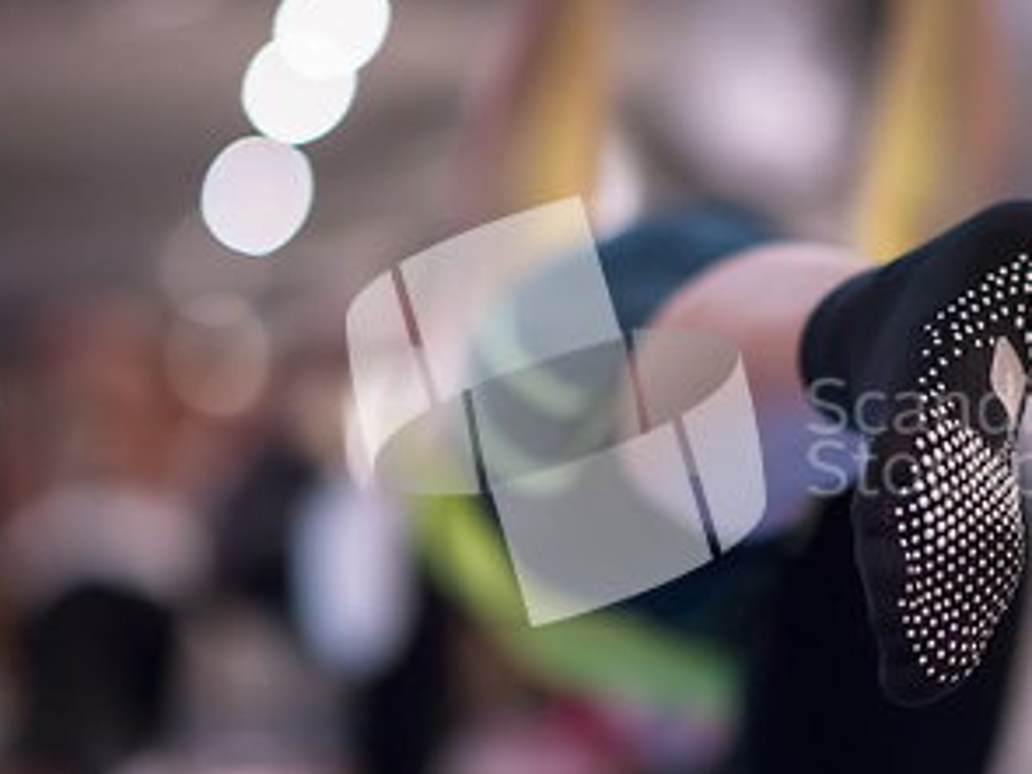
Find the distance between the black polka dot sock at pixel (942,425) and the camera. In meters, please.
0.872m
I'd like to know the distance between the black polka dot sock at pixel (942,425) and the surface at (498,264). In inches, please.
17.1in
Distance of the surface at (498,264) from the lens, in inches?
48.2in
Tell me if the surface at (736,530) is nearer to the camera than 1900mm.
Yes
